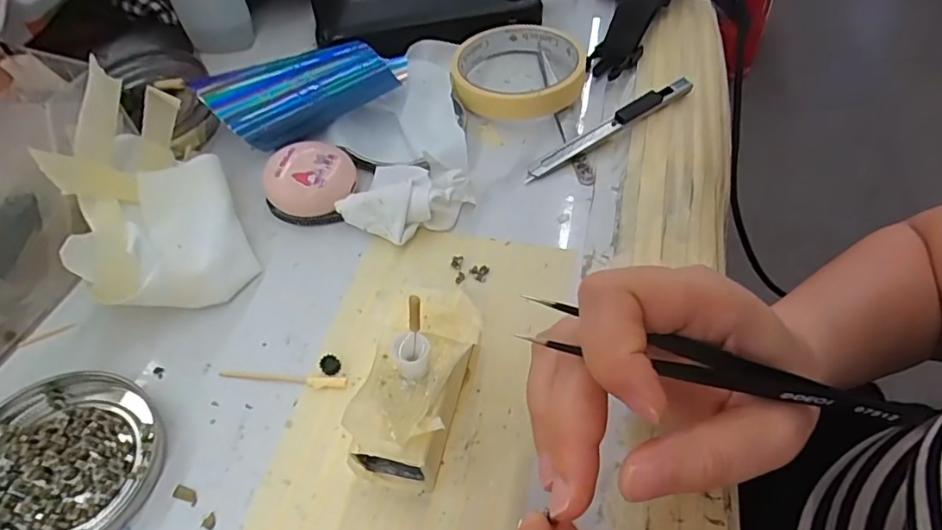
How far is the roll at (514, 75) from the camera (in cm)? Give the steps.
Edges: (450, 72), (586, 72)
Real size: about 9.0 cm
Size in the image = 586 - 450 = 136 px
Focal length: about 540 px
Distance from the camera = focal length * real size / size in the image = 540 * 9.0 / 136 = 35.7 cm
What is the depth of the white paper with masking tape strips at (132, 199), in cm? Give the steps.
Edges: (90, 57), (189, 309)
Real size: about 13.0 cm
Size in the image = sqrt((189 - 90)^2 + (309 - 57)^2) = 271 px
Distance from the camera = focal length * real size / size in the image = 540 * 13.0 / 271 = 25.9 cm
